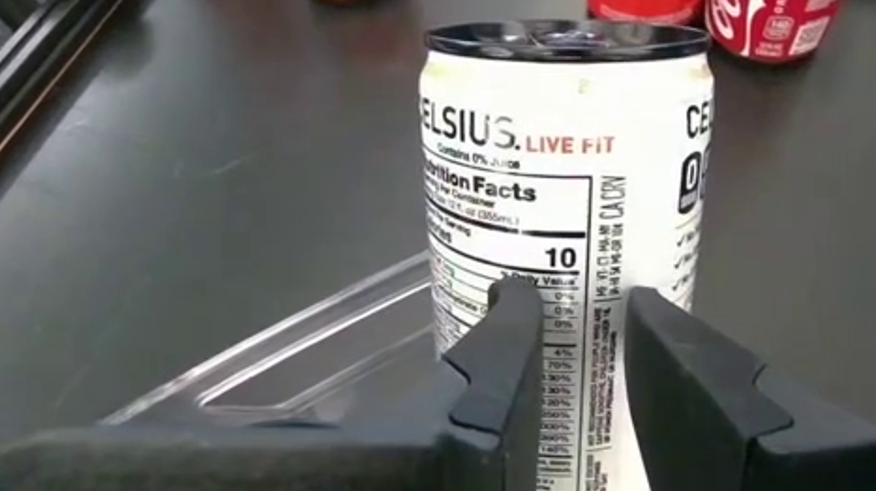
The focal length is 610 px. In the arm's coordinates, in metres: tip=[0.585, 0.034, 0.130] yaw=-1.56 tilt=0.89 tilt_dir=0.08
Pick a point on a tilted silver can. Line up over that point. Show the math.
Tilted silver can: pixel (567, 190)
Going straight down, the gripper lands at: (584, 318)
Gap right in the picture ≈ -0.002 m
Gap up in the picture ≈ 0.012 m
Picture right, in the arm's axes = (cos(yaw), sin(yaw)) = (cos(-1.56), sin(-1.56)) = (0.011, -1.000)
Picture up, in the arm's axes = (-sin(yaw), cos(yaw)) = (1.000, 0.011)
Move = gap right × picture right + gap up × picture up = -0.002 × (0.011, -1.000) + 0.012 × (1.000, 0.011) = (0.012, 0.002) m
Goal = tip + move = (0.585, 0.034) + (0.012, 0.002) = (0.597, 0.036) m
Length of the move = √(0.012² + 0.002²) = 0.012 m
Lined up before the move (within 0.02 m)? 0.012 < 0.02, so yes
